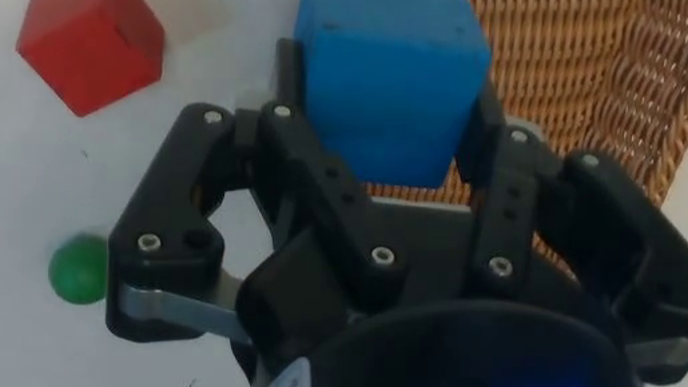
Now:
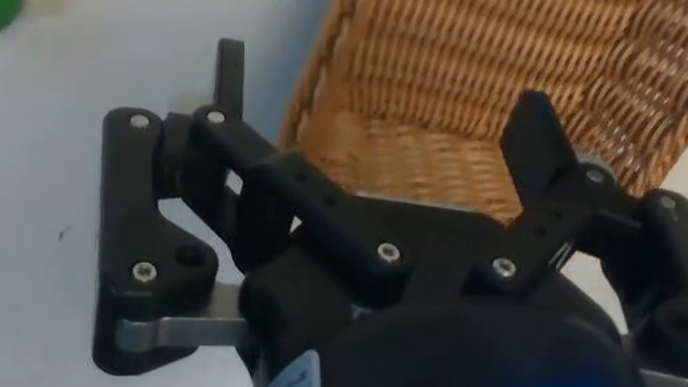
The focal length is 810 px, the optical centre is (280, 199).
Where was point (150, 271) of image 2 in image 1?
moved
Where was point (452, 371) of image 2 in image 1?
on the gripper
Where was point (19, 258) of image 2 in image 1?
out of view
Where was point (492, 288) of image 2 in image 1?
on the gripper
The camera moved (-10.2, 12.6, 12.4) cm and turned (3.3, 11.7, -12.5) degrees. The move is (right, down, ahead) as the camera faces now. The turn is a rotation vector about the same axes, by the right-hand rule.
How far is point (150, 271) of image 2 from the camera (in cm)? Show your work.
In image 1: it moved, so can't triangulate
Estimated depth ≈ 14.2 cm
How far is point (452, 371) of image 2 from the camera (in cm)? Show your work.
In image 1: it moves with the camera, so can't triangulate
Estimated depth ≈ 11.1 cm
